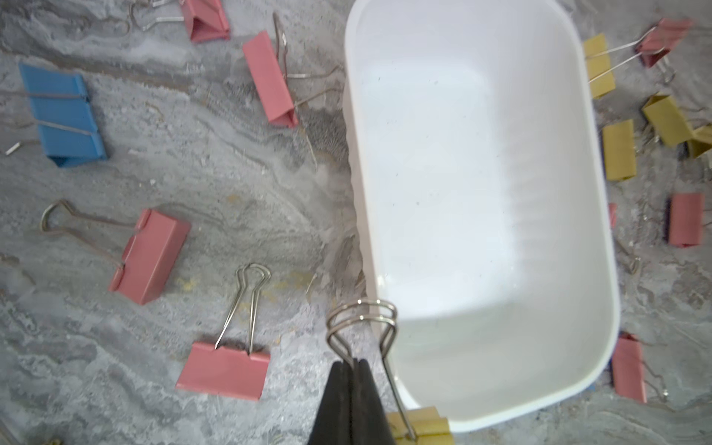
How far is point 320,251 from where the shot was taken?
18.5cm

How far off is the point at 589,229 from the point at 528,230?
0.040 m

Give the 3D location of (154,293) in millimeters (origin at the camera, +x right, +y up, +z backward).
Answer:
(-121, -38, -155)

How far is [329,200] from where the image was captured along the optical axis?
0.615 ft

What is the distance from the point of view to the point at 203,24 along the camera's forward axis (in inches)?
6.61

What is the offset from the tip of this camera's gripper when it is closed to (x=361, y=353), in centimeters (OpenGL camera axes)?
(0.9, -3.8, -9.3)

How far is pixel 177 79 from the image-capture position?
0.170 meters

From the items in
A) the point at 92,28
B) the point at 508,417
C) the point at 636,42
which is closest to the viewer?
the point at 508,417

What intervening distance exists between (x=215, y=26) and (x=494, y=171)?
9.23 inches

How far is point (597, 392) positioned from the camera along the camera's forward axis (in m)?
0.232

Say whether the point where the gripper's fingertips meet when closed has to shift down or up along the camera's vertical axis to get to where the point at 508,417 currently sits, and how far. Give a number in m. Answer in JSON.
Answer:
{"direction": "down", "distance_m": 0.050}

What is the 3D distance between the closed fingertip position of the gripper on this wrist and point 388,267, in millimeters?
101

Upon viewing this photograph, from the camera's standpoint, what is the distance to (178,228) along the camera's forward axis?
0.155 m

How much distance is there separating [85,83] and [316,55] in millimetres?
151

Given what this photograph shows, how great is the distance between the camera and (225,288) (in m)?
0.171

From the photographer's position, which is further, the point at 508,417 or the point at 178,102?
the point at 178,102

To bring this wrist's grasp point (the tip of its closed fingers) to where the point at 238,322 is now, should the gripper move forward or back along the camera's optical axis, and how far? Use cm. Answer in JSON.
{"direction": "forward", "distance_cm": 7.6}

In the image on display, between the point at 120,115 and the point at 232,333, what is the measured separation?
6.01 inches

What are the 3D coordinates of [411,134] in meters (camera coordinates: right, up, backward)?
(0.050, 0.070, -0.199)

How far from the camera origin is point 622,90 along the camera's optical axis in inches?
9.98

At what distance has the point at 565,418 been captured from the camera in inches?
8.79

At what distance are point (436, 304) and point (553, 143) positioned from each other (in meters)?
0.145

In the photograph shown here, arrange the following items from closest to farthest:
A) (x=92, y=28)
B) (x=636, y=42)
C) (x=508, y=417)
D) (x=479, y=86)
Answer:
(x=508, y=417)
(x=92, y=28)
(x=479, y=86)
(x=636, y=42)

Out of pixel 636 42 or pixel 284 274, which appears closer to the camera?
pixel 284 274

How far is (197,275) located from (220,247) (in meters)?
0.022

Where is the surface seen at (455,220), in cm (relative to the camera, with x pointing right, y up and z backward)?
(8.6, 0.6, -20.4)

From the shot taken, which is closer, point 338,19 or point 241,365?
point 241,365
